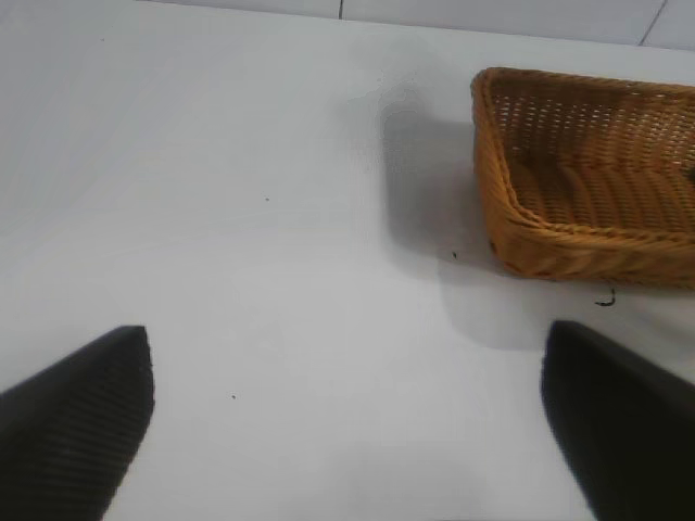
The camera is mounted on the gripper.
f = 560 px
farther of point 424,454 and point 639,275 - Point 639,275
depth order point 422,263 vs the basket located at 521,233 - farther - Point 422,263
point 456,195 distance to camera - 459 millimeters
